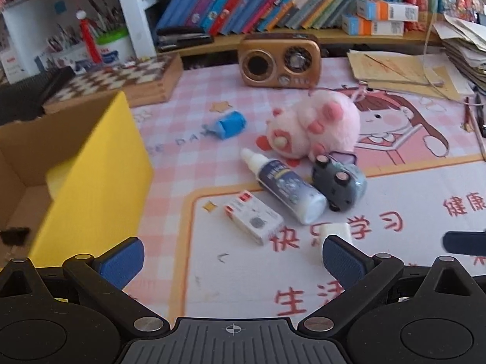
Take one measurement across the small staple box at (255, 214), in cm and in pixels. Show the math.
Real size ≈ 3.3 cm
Edge pixels: (243, 229), (264, 203)
Size in the image = √((264 − 243)² + (229 − 203)²) = 33 px
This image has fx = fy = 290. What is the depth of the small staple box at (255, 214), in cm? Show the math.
Distance = focal length × real size ÷ size in the image = 290 × 3.3 ÷ 33 = 29.0 cm
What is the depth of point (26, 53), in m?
0.654
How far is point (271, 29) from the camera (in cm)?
63.1
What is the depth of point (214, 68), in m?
0.591
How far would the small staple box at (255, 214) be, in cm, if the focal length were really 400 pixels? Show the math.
Distance = focal length × real size ÷ size in the image = 400 × 3.3 ÷ 33 = 40.0 cm
